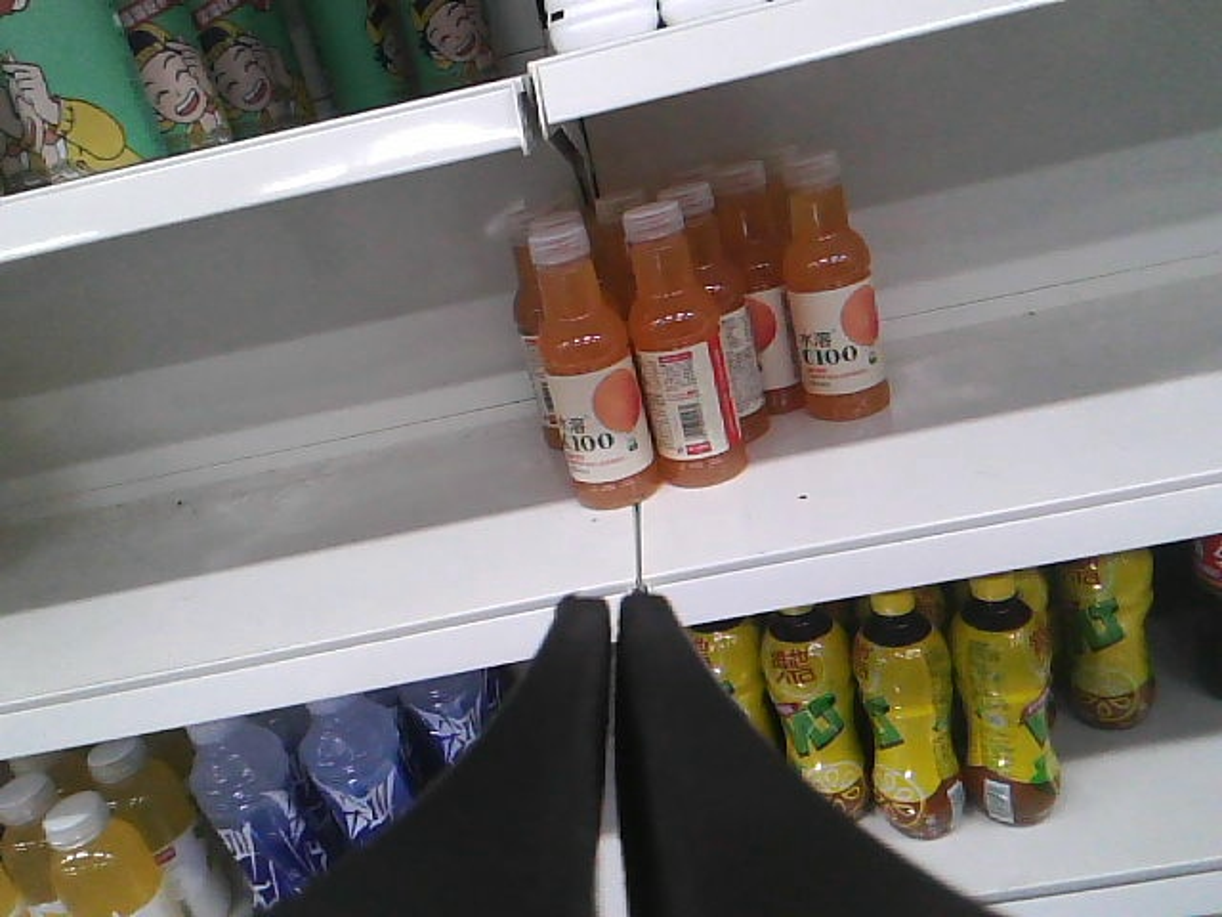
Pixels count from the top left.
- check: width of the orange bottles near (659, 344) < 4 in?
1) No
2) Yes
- 2)
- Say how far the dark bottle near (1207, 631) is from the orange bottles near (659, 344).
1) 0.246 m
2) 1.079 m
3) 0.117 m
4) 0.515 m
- 4)
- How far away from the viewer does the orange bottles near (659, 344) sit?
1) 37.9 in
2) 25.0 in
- 2)
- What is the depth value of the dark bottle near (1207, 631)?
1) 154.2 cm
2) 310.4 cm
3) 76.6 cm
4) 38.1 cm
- 3)
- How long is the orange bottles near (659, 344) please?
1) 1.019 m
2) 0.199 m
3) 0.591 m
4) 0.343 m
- 2)
